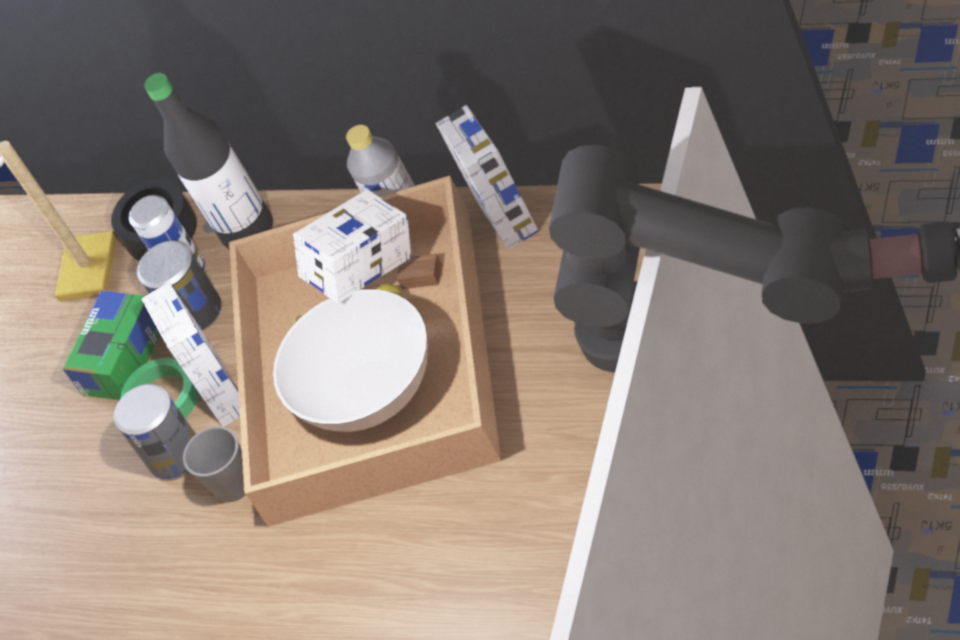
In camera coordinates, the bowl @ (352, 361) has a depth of 3.83m.
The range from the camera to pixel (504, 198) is 3.81m.
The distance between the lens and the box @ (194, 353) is 3.74m.
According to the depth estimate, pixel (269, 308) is 3.94m from the camera.
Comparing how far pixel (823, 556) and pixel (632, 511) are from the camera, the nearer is pixel (632, 511).
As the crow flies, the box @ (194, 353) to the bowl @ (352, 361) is 0.21m.
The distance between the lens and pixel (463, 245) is 3.83m.
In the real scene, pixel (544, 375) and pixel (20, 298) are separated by 0.79m, point to point.
